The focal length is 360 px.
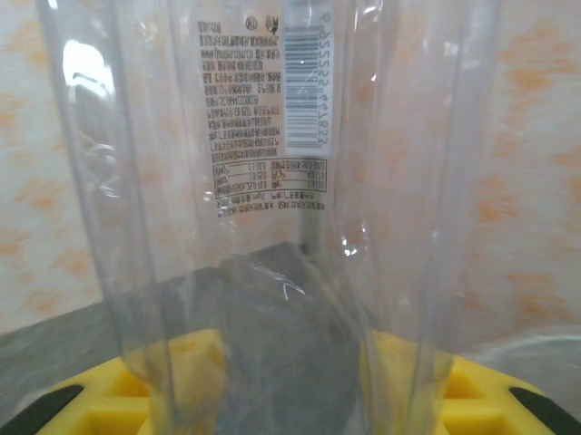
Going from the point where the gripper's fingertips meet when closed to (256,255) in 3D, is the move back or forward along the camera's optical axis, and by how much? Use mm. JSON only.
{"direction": "forward", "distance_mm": 165}

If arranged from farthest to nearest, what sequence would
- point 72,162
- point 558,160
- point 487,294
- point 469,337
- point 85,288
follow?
point 85,288 → point 72,162 → point 469,337 → point 487,294 → point 558,160

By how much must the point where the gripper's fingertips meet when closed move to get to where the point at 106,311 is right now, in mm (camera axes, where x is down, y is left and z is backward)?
(130, 320, -508)

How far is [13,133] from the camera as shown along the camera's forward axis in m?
0.451

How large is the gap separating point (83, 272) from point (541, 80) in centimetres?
65.3

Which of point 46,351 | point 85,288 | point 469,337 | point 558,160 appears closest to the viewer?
point 558,160

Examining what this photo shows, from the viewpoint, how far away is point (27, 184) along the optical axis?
1.595 feet

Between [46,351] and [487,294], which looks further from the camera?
[46,351]

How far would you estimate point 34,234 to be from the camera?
52.2cm

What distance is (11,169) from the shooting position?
47.0cm

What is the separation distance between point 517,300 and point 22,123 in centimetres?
60.3

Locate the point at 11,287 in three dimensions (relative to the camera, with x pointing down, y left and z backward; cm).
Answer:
(11.4, 43.9, -54.6)

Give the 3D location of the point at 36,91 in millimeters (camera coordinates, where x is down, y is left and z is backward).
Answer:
(-154, 322, -439)

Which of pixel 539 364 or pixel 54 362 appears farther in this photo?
pixel 54 362

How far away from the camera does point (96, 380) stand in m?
0.065

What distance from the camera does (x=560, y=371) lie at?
21.7 cm

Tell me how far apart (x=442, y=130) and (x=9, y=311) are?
26.67 inches

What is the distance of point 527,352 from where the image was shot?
0.209 metres

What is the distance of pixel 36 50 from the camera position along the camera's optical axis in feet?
1.377

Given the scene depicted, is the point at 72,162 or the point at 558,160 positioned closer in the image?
the point at 558,160

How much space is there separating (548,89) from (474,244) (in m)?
0.162

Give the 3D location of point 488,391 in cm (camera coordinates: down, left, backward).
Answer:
(3.1, -3.5, -6.2)

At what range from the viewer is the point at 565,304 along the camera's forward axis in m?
0.288

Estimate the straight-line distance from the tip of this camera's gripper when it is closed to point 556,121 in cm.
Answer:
27.1

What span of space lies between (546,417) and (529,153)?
28.2 cm

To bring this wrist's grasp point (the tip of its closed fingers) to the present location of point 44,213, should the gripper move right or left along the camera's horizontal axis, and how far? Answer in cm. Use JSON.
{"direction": "left", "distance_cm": 36.5}

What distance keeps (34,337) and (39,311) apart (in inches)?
1.68
